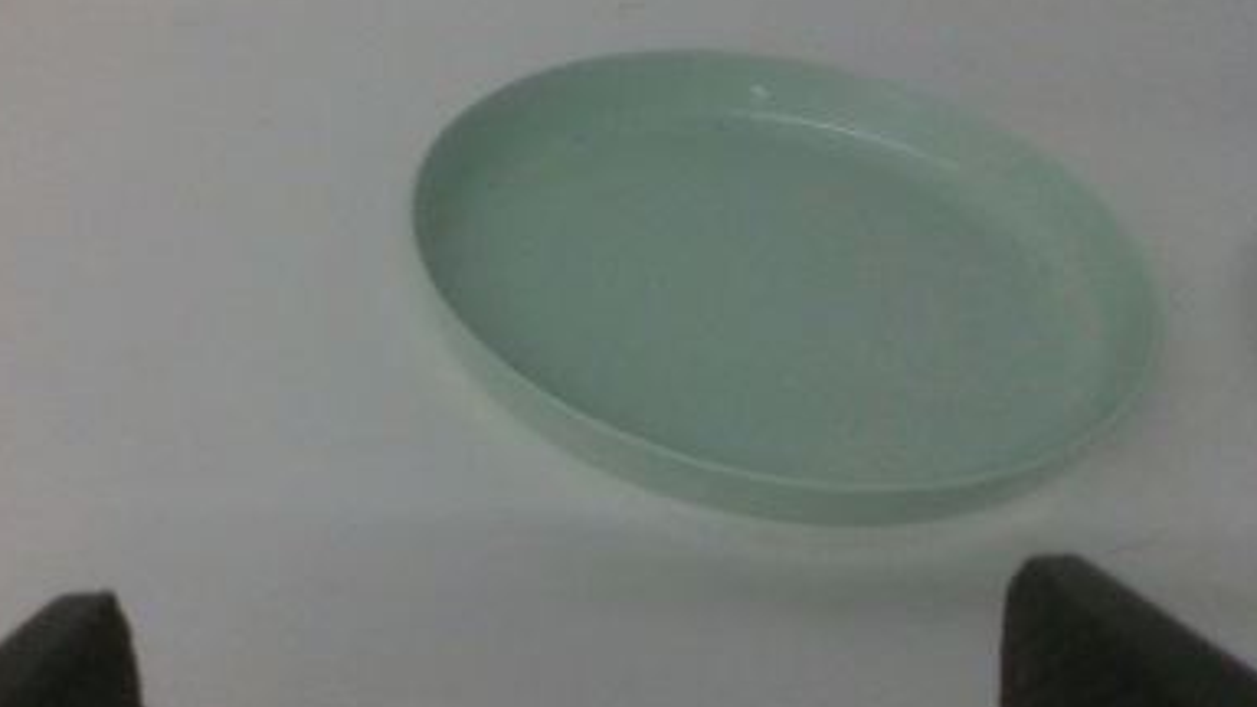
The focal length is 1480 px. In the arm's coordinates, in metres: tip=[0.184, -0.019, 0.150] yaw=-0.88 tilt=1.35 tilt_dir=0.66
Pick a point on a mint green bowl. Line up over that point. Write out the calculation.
Mint green bowl: pixel (797, 299)
Going straight down, the gripper lands: below the picture
Gap right in the picture ≈ 0.075 m
Gap up in the picture ≈ 0.225 m
Picture right, in the arm's axes = (cos(yaw), sin(yaw)) = (cos(-0.88), sin(-0.88)) = (0.637, -0.771)
Picture up, in the arm's axes = (-sin(yaw), cos(yaw)) = (0.771, 0.637)
Move = gap right × picture right + gap up × picture up = 0.075 × (0.637, -0.771) + 0.225 × (0.771, 0.637) = (0.221, 0.086) m
Goal = tip + move = (0.184, -0.019) + (0.221, 0.086) = (0.405, 0.067) m
Length of the move = √(0.221² + 0.086²) = 0.237 m
Lined up before the move (within 0.02 m)? 0.237 ≥ 0.02, so no
